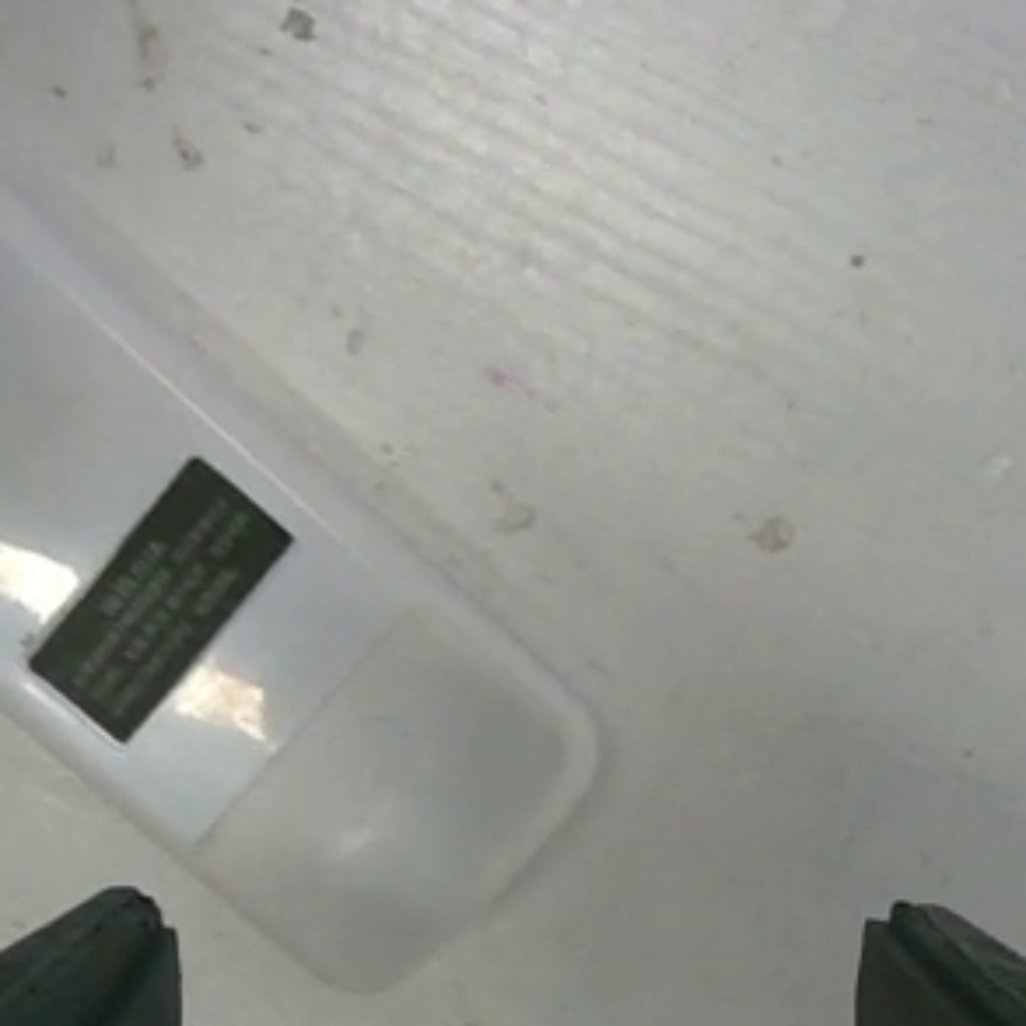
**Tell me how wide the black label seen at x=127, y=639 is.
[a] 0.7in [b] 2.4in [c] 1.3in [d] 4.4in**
[a]

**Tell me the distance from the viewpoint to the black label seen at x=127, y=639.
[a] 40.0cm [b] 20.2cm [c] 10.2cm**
[b]

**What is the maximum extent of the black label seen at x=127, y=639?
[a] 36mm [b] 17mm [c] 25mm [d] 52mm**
[a]

